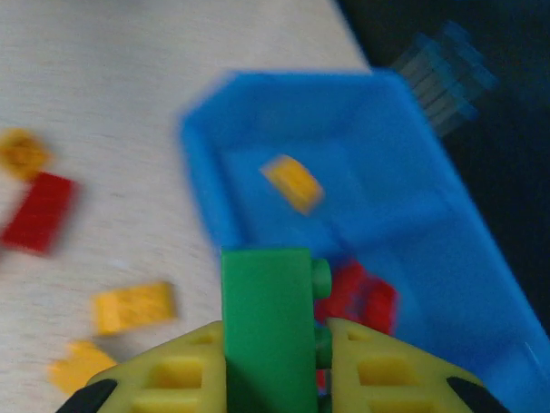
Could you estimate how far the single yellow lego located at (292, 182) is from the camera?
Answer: Around 38.4 cm.
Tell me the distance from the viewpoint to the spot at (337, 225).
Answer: 26.7 cm, roughly.
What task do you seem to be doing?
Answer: I seem to be picking up toy bricks from the table and putting them into a blue container.
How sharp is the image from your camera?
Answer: Blurry, with soft edges.
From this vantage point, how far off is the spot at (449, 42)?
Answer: I'd estimate 47.8 cm.
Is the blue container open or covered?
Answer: The blue container is open at the top.
